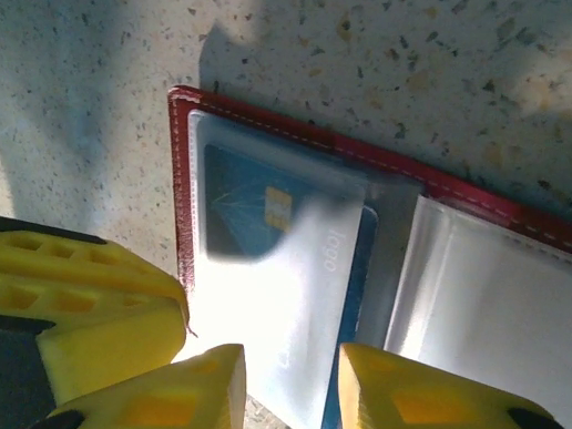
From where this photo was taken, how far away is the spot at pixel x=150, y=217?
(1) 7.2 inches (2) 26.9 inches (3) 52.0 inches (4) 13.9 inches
1
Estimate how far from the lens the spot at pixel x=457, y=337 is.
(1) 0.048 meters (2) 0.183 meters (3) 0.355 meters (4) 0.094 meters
4
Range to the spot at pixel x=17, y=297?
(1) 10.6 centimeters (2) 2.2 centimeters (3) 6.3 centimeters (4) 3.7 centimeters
1
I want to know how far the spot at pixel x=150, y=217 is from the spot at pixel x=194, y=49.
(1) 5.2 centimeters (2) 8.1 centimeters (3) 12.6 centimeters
2
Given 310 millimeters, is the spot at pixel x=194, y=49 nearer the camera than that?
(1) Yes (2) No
1
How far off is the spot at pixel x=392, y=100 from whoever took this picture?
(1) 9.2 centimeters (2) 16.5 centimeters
1
